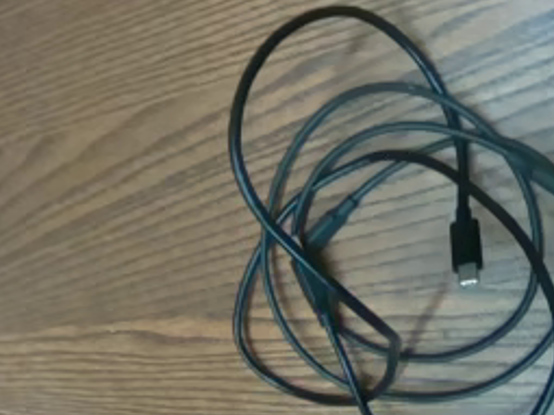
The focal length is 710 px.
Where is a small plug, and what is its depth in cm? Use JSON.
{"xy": [466, 237], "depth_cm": 30.5}
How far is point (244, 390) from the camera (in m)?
0.39
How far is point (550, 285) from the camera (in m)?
0.30
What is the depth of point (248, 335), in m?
0.39
